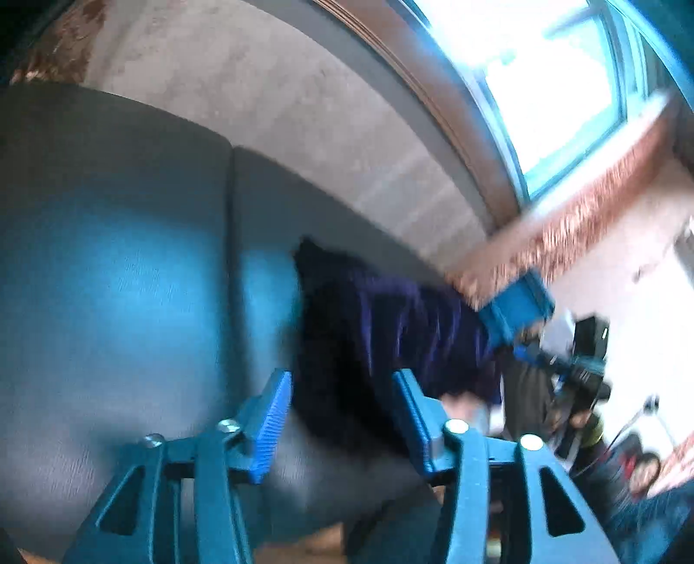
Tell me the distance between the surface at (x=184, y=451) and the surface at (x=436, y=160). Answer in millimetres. 783 millimetres
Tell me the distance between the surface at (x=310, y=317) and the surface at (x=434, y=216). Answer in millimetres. 693 millimetres
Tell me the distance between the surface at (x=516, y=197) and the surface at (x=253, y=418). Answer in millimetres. 1108 millimetres
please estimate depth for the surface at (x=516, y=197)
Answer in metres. 0.815 metres
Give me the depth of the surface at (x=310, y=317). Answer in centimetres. 27.9 centimetres
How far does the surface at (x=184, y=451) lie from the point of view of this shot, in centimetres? 6.4 centimetres
